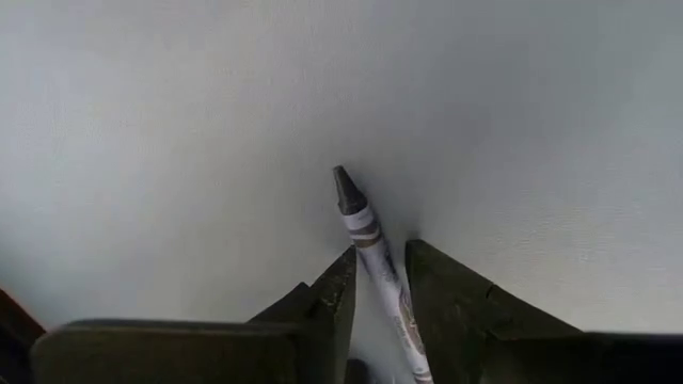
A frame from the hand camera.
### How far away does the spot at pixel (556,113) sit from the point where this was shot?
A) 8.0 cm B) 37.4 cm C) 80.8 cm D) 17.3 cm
A

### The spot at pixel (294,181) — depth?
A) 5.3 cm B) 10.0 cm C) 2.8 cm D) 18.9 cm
B

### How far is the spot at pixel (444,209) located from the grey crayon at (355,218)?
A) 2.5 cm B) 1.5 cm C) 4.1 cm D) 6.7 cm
A

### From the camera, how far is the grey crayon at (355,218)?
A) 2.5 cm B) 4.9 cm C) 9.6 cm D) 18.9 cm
C

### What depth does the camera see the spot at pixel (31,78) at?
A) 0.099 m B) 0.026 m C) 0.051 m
A

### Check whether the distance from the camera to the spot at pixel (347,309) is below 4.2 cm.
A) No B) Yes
A

